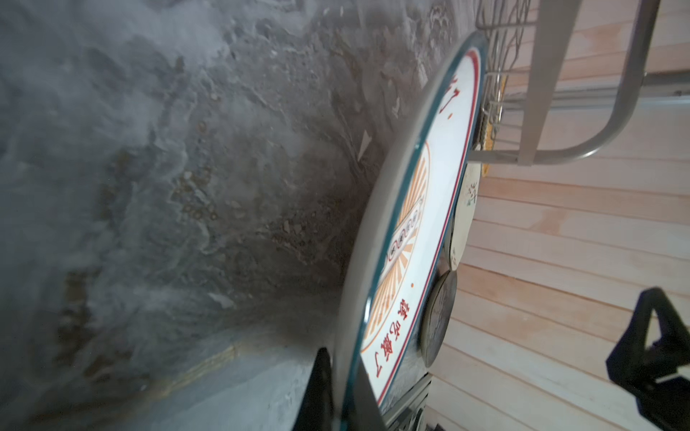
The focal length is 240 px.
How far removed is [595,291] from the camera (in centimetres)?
52.0

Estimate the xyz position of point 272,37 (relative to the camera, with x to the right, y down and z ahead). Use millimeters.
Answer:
(-24, -63, 88)

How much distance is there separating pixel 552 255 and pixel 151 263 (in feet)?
2.479

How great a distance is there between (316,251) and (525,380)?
2.194 feet

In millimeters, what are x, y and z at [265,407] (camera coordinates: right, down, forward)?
(-37, 88, 122)

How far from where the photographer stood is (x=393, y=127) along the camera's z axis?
0.176 metres

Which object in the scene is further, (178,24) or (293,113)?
(293,113)

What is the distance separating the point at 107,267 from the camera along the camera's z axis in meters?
0.063

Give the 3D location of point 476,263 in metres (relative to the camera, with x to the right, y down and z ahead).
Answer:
(0.368, 0.103, 0.640)

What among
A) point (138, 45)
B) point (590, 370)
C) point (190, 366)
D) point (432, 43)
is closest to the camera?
point (138, 45)

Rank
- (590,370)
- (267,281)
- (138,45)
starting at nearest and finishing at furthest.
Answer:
(138,45) → (267,281) → (590,370)

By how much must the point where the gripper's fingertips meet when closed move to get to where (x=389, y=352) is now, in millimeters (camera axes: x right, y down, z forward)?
(37, 34, 74)

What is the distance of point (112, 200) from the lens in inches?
2.42

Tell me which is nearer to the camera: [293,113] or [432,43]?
[293,113]

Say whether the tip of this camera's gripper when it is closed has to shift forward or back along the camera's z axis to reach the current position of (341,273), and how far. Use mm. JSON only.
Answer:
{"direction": "forward", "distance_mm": 64}

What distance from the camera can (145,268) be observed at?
0.229ft

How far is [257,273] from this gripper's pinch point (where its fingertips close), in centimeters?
4.6

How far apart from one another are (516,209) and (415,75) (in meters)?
0.604

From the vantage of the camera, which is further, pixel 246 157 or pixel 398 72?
pixel 398 72

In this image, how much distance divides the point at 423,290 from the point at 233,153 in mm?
200

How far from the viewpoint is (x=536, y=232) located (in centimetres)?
59.7

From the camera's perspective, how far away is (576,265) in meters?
0.546

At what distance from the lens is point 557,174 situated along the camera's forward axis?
60.7cm

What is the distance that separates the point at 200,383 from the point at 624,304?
2.510 ft

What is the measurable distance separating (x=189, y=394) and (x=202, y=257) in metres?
0.049

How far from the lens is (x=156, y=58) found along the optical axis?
0.206ft

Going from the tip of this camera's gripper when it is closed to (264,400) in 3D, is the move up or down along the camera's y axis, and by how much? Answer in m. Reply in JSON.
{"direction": "down", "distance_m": 0.033}
